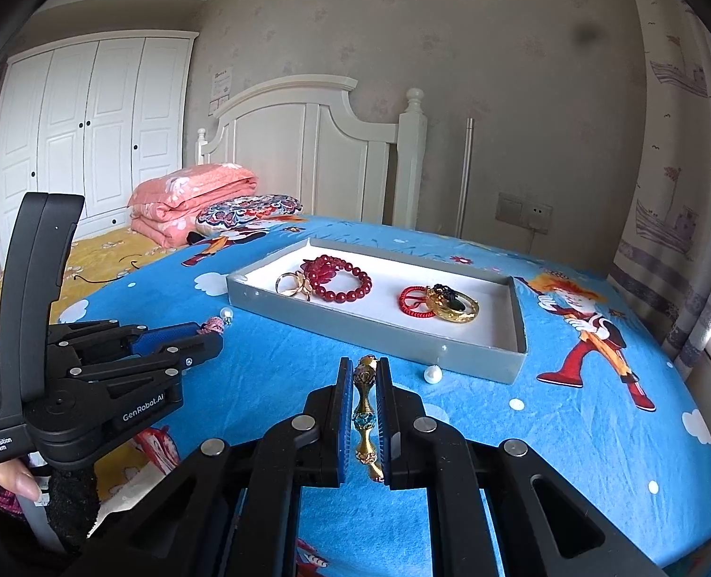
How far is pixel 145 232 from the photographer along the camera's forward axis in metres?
1.127

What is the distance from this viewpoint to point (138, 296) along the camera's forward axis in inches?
12.03

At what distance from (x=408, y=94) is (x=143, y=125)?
1968 mm

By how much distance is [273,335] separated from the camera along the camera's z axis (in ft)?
0.840

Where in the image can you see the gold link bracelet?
[365,411]

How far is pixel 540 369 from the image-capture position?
0.218 m

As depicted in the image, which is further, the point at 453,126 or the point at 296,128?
the point at 296,128

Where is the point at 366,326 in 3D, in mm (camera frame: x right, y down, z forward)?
(9, 31, 234)

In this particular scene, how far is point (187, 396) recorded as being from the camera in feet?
0.584

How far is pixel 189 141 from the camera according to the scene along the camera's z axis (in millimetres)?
1768

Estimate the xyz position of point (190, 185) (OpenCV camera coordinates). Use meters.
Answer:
(-0.693, -0.433, 1.021)

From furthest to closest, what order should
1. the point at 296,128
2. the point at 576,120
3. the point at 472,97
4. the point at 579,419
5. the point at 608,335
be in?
the point at 296,128, the point at 472,97, the point at 576,120, the point at 608,335, the point at 579,419

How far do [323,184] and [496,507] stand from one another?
1162 millimetres

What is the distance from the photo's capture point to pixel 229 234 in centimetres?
53.3

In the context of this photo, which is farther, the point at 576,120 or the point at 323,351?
the point at 576,120

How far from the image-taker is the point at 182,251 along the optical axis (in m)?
0.462

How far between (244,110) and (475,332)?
1.544 meters
